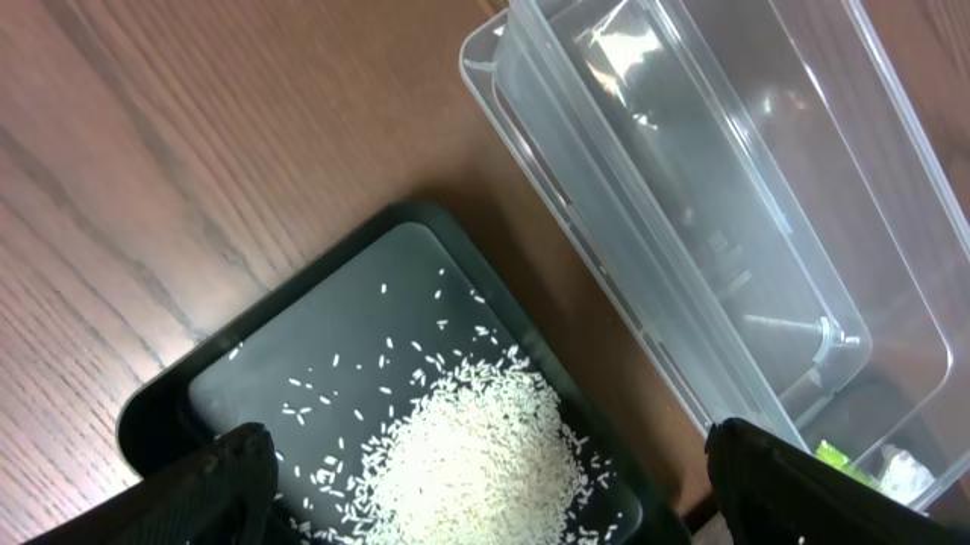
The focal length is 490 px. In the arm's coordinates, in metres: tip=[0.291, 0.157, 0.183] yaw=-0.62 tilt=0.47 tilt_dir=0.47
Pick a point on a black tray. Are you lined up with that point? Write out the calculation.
Black tray: pixel (179, 411)
Going straight down, the gripper lands at: (409, 318)
Gap right in the picture ≈ -0.124 m
Gap up in the picture ≈ -0.049 m
Picture right, in the arm's axes = (cos(yaw), sin(yaw)) = (cos(-0.62), sin(-0.62)) = (0.814, -0.581)
Picture up, in the arm's axes = (-sin(yaw), cos(yaw)) = (0.581, 0.814)
Move = gap right × picture right + gap up × picture up = -0.124 × (0.814, -0.581) + (-0.049) × (0.581, 0.814) = (-0.129, 0.032) m
Goal = tip + move = (0.291, 0.157) + (-0.129, 0.032) = (0.162, 0.189) m
Length of the move = √((-0.129)² + 0.032²) = 0.133 m
Lined up (within 0.02 m)? 0.133 ≥ 0.02, so no
